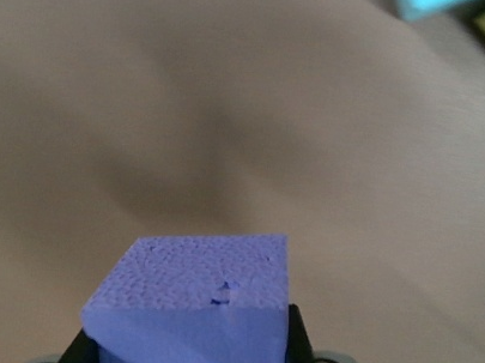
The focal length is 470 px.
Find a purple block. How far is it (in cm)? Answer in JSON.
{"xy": [186, 318], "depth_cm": 12.6}
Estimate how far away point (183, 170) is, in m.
0.297
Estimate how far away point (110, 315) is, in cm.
12.7
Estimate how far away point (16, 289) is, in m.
0.353
